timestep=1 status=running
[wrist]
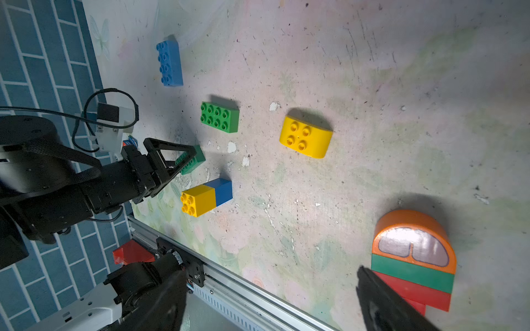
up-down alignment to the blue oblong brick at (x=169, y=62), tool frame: Up by 4 in.
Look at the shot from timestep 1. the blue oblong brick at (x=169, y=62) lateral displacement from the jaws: Left by 7 in.
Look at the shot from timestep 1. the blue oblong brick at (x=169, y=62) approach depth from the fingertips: 12 in.
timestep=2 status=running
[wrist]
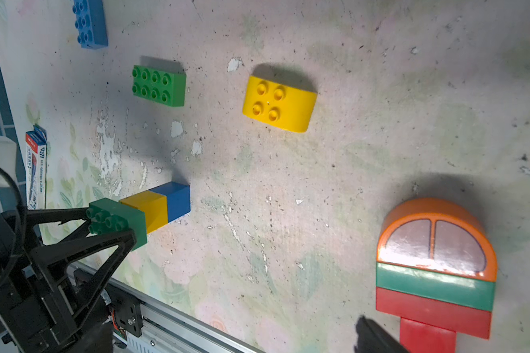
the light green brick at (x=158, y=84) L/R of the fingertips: Left.
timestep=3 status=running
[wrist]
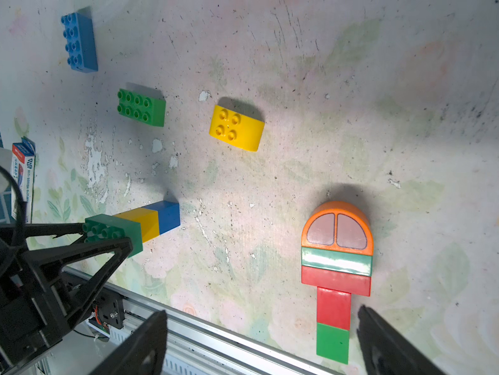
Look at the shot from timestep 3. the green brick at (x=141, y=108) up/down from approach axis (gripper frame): Up by 2 in.
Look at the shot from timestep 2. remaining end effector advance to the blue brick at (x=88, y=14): 13 in.
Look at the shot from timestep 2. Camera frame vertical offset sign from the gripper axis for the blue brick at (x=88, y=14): Up.
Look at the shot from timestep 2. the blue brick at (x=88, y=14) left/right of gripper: Left.
